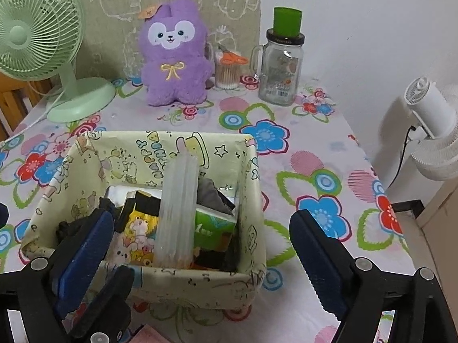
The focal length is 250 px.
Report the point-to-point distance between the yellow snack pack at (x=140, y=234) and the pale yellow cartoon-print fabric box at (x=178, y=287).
About 65 mm apart.

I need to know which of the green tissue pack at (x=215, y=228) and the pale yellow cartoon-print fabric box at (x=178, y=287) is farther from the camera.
That's the green tissue pack.

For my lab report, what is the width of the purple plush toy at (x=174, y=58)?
123 mm or so.

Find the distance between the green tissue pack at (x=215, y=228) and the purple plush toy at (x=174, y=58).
roughly 331 mm

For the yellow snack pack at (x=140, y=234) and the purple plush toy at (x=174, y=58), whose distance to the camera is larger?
The purple plush toy.

